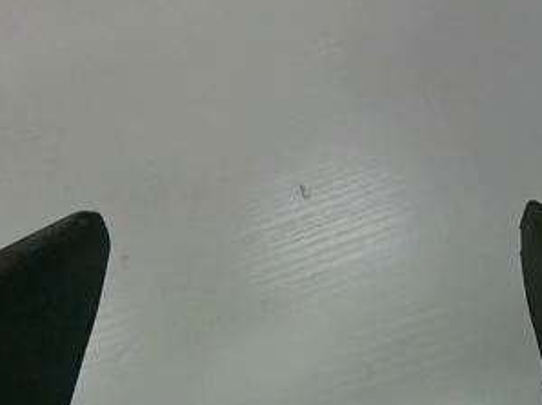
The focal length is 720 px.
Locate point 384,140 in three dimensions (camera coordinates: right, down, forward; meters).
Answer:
(0.058, -0.031, 0.360)

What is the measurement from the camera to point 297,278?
1.138ft

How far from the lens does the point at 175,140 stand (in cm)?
36.0

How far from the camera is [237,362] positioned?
1.116 ft

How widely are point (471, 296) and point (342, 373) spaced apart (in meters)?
0.071

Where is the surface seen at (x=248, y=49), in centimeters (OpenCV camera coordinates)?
(-1.1, -7.9, 37.0)

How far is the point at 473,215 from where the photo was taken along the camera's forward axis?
352 mm

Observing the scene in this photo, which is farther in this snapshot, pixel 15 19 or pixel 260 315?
pixel 15 19

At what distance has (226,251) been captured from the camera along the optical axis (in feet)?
1.147

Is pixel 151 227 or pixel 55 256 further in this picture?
pixel 151 227

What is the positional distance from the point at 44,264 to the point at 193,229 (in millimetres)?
228

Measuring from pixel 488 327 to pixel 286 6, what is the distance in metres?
0.192

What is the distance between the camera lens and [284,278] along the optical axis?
0.347 metres

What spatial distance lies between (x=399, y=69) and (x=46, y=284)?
27.6cm

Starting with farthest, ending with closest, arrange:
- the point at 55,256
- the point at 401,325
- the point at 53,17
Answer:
1. the point at 53,17
2. the point at 401,325
3. the point at 55,256

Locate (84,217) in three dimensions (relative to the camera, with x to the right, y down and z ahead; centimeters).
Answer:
(-3.6, 0.3, 14.4)

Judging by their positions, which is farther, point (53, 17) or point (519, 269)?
point (53, 17)

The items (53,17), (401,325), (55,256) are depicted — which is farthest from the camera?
(53,17)

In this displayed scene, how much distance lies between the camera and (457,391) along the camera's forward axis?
337 mm

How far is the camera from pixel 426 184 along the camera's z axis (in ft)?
1.165

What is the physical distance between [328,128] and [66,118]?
0.130 m

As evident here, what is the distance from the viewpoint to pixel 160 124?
1.187 ft

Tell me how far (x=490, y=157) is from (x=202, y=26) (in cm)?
16.3
